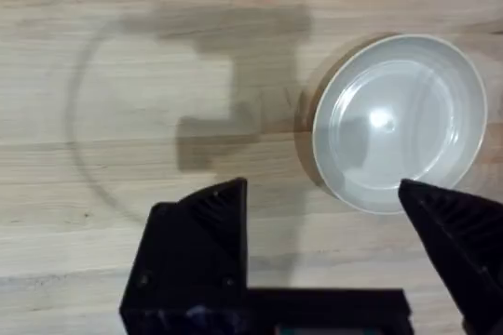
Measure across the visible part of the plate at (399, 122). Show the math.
True span ~ 18.8 cm
Opposite edges: (314, 159), (483, 83)
Span in pixels = sqrt((483 - 314)**2 + (159 - 83)**2) = 185 px
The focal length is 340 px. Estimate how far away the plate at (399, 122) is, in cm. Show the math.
Depth = focal length * true span / span in pixels = 340 * 18.8 / 185 = 34.6 cm
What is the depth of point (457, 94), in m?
0.345
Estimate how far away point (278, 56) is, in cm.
31.8
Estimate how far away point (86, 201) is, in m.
0.336
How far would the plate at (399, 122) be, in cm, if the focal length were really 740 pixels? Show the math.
Depth = focal length * true span / span in pixels = 740 * 18.8 / 185 = 75.2 cm
